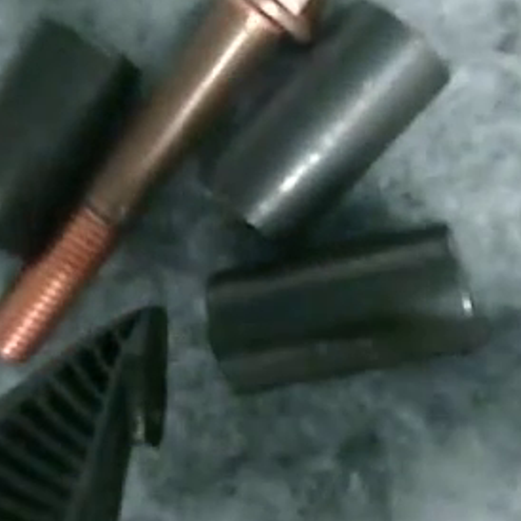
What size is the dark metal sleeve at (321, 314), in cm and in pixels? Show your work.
Real span ≈ 3.4 cm
Endpoints: (209, 338), (464, 284)
Span in the image = √((464 - 209)² + (338 - 284)²) = 261 px
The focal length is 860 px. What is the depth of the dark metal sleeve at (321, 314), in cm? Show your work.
Distance = focal length · real span / span in the image = 860 · 3.4 / 261 = 11.2 cm
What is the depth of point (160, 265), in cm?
13.0
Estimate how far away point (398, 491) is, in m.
0.117
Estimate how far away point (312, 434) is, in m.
0.121
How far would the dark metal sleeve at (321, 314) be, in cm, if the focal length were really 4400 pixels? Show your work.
Distance = focal length · real span / span in the image = 4400 · 3.4 / 261 = 57.3 cm
